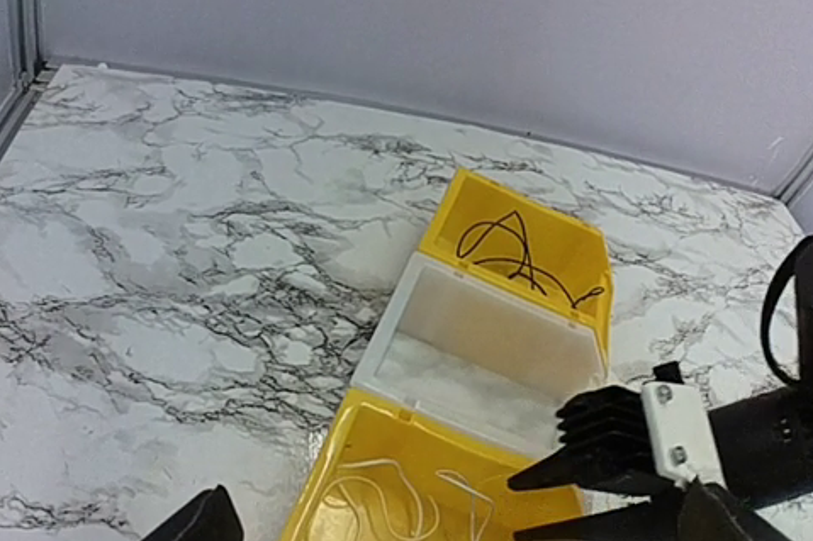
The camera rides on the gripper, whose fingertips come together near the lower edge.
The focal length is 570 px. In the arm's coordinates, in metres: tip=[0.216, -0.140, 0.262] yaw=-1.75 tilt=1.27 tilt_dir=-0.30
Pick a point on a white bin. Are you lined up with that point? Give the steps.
White bin: at (487, 350)
Where the gripper would land if lowered straight down: below the image
Offset right in the image ≈ 0.109 m
Offset up in the image ≈ 0.217 m
Image right, in the arm's axes = (cos(yaw), sin(yaw)) = (cos(-1.75), sin(-1.75)) = (-0.178, -0.984)
Image up, in the arm's axes = (-sin(yaw), cos(yaw)) = (0.984, -0.178)
Move = offset right × image right + offset up × image up = 0.109 × (-0.178, -0.984) + 0.217 × (0.984, -0.178) = (0.194, -0.146) m
Goal = tip + move = (0.216, -0.140) + (0.194, -0.146) = (0.410, -0.286) m
Distance to move = √(0.194² + (-0.146)²) = 0.243 m
Lined up (within 0.02 m)? 0.243 ≥ 0.02, so no
